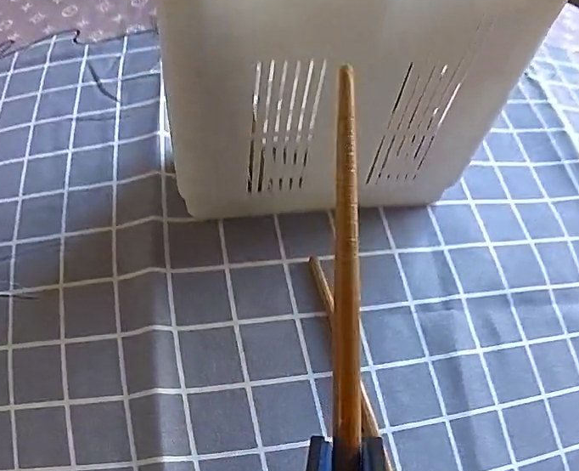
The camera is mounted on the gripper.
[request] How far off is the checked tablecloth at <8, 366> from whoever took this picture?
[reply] The depth of the checked tablecloth at <8, 366> is 20.2 cm.
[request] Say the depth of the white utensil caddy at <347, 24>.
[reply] The white utensil caddy at <347, 24> is at a depth of 15.9 cm.
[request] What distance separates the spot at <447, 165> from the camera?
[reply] Looking through the camera, the spot at <447, 165> is about 23.7 cm away.
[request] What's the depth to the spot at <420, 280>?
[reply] From where the picture was taken, the spot at <420, 280> is about 24.2 cm away.
